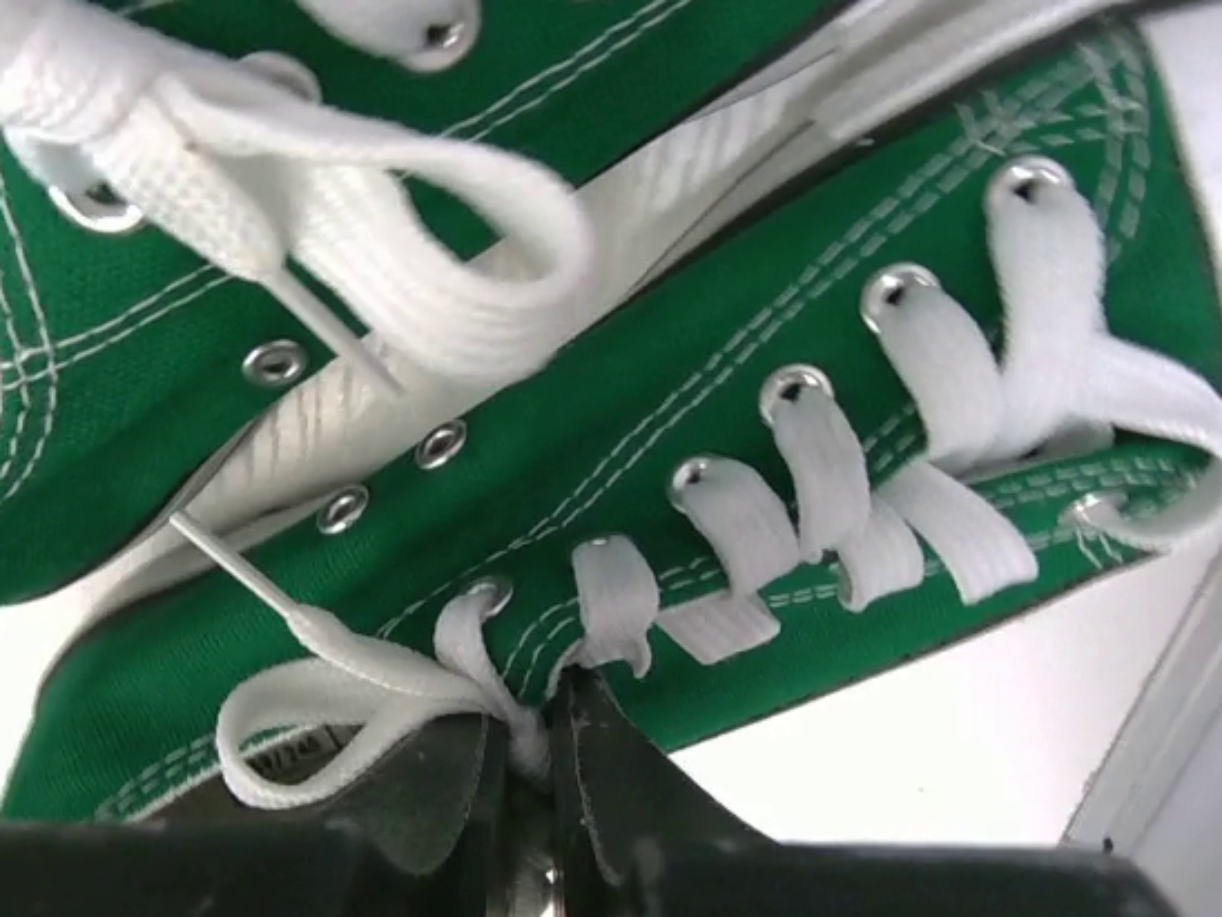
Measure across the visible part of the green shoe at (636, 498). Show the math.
Physical size ~ 20.6 cm
Opposite edges: (18, 763), (1209, 254)
Size in pixels = sqrt((1209 - 18)**2 + (763 - 254)**2) = 1295 px
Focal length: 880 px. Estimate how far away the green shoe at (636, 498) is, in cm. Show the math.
Depth = focal length * physical size / size in pixels = 880 * 20.6 / 1295 = 14.0 cm
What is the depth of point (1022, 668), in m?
0.184
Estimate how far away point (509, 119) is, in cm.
10.0
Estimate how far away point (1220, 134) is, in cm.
13.3
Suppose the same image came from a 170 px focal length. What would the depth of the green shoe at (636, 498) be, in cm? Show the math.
Depth = focal length * physical size / size in pixels = 170 * 20.6 / 1295 = 2.7 cm
